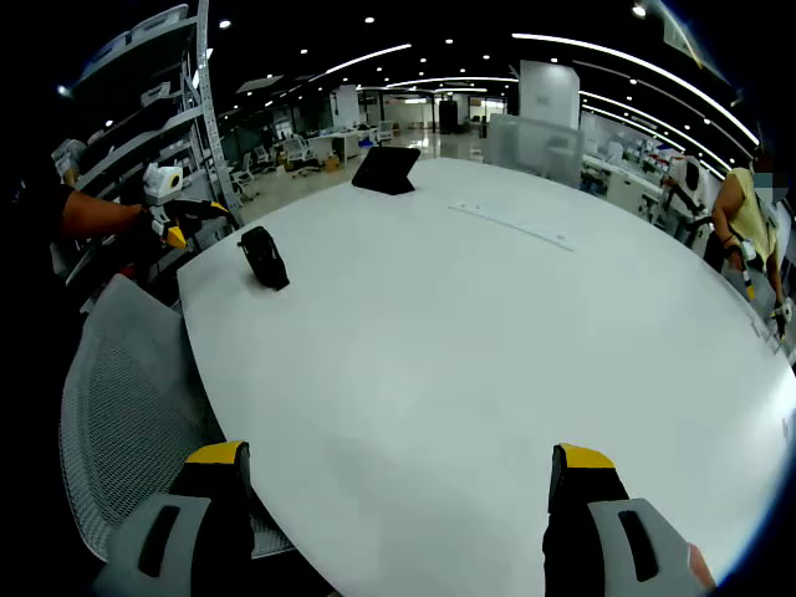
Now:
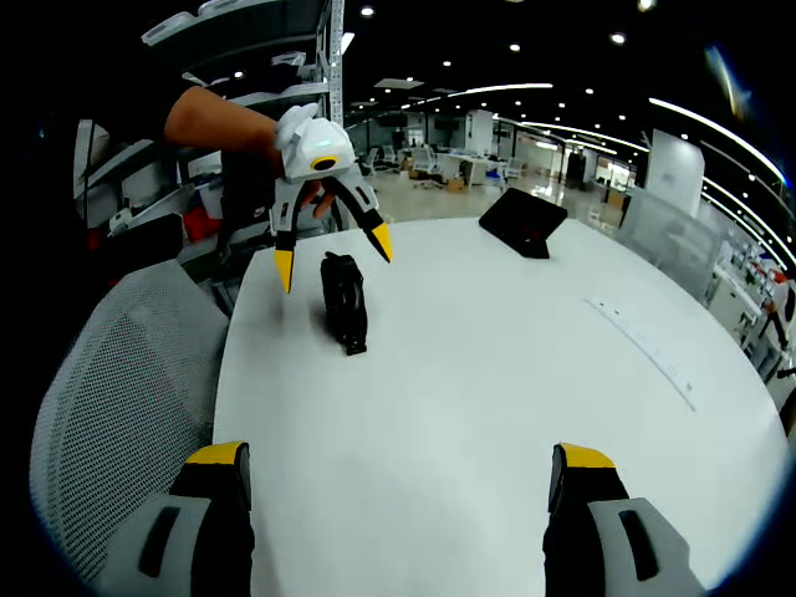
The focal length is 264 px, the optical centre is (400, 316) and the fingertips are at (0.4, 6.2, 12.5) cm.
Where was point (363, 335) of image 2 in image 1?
[284, 273]
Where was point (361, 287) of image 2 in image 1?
[273, 243]
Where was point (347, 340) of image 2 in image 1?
[274, 283]
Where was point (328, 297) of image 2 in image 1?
[253, 256]
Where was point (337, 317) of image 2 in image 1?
[262, 269]
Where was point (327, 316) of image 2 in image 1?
[255, 273]
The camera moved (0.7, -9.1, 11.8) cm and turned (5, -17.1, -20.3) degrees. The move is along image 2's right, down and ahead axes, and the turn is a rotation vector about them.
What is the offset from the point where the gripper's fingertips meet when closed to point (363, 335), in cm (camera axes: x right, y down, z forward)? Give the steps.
Same point in image 1: (284, 273)
Lens distortion: too large to triangulate
Depth by eye ≈ 29.6 cm
Right of the camera ≈ -4.3 cm
Down from the camera ≈ 2.1 cm
Offset = (right, down, depth) - fingertips = (-4.3, 2.1, 29.6) - (0.4, 6.2, 12.5) = (-4.7, -4.1, 17.1) cm
Is that point where the fingertips would close? no
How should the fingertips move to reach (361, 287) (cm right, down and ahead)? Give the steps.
Same point in image 1: (273, 243)
Lens distortion: too large to triangulate
Depth by eye ≈ 28.8 cm
Right of the camera = (x - centre x) * depth / focal length = (361 - 400) * 28.8 / 264 = -4.3 cm
Down from the camera = (y - centre y) * depth / focal length = (287 - 316) * 28.8 / 264 = -3.2 cm
Offset = (right, down, depth) - fingertips = (-4.3, -3.2, 28.8) - (0.4, 6.2, 12.5) = (-4.7, -9.4, 16.3) cm
Is that point where the fingertips would close? no
